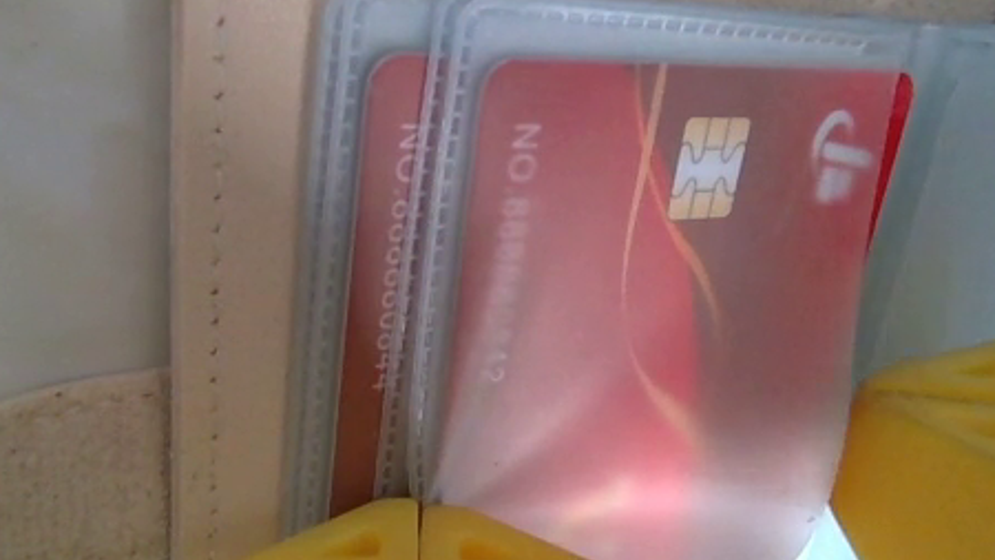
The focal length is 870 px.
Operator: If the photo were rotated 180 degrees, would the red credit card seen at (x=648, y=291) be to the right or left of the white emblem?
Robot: right
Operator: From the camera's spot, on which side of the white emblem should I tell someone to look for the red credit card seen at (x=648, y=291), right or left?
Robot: left
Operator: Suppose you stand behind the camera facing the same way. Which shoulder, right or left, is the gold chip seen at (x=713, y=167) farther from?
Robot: left
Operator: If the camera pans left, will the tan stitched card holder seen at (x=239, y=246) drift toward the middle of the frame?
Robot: yes
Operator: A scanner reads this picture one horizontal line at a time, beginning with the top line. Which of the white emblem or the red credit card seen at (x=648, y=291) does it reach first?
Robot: the white emblem
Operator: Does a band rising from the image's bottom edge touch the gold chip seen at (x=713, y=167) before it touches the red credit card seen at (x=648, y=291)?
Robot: no
